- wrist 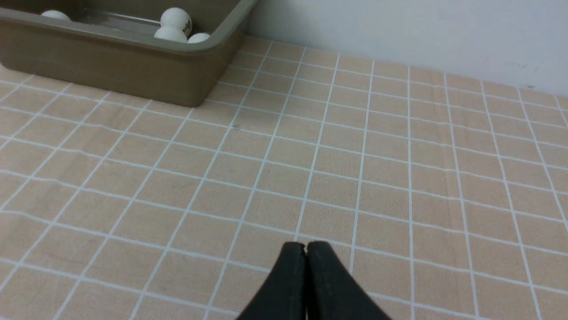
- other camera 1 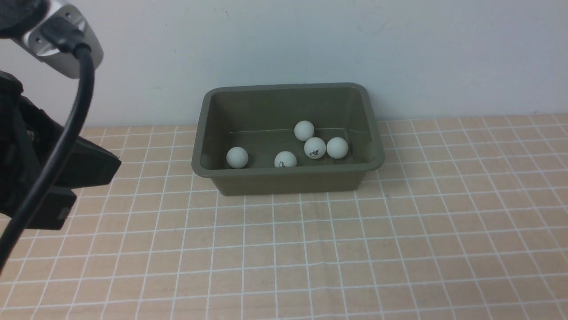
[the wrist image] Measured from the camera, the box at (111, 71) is 417 mm away.
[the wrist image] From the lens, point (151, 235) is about 321 mm away.
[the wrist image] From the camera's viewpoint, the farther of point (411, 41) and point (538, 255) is point (411, 41).
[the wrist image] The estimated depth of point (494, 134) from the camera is 461 mm.
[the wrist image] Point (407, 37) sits 534 mm from the camera.
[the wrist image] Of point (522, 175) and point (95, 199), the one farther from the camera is point (522, 175).
